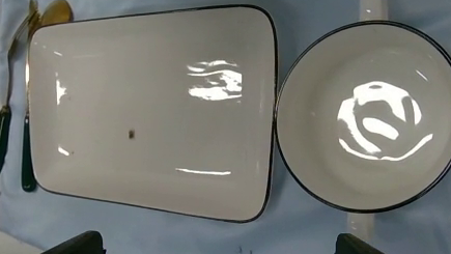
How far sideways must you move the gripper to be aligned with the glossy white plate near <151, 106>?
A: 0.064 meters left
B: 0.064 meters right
A
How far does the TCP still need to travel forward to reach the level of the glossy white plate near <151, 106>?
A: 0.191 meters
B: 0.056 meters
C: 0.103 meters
A
